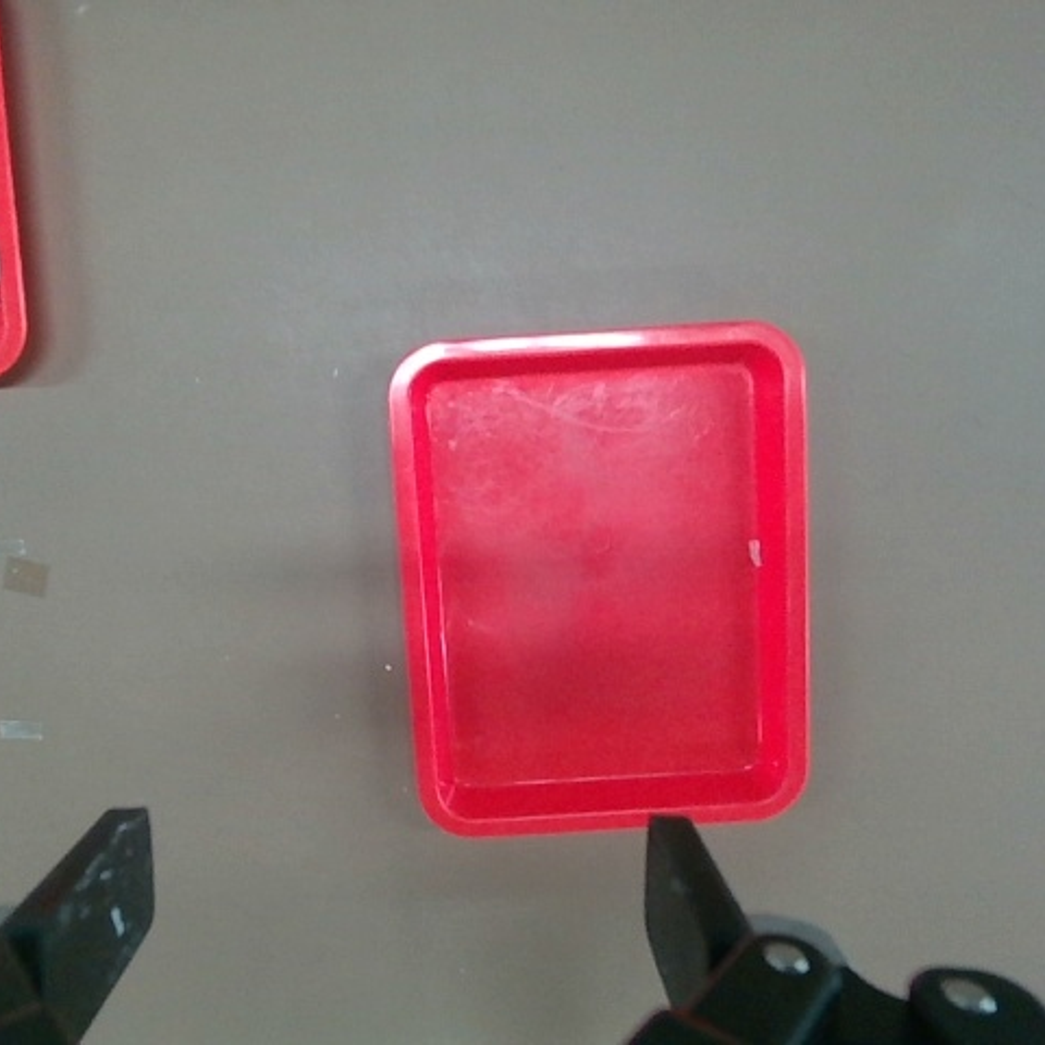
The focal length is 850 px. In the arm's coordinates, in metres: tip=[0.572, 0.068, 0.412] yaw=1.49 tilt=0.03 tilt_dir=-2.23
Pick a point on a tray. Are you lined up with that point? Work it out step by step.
Tray: at (599, 591)
Where the gripper would land: (455, 552)
Error right in the image ≈ 0.099 m
Error up in the image ≈ -0.028 m
Image right, in the arm's axes = (cos(yaw), sin(yaw)) = (cos(1.49), sin(1.49)) = (0.081, 0.997)
Image up, in the arm's axes = (-sin(yaw), cos(yaw)) = (-0.997, 0.081)
Move = error right · image right + error up · image up = 0.099 · (0.081, 0.997) + (-0.028) · (-0.997, 0.081) = (0.036, 0.096) m
Target = tip + move = (0.572, 0.068) + (0.036, 0.096) = (0.608, 0.164) m
Distance to move = √(0.036² + 0.096²) = 0.103 m
Lined up (within 0.02 m)? 0.103 ≥ 0.02, so no
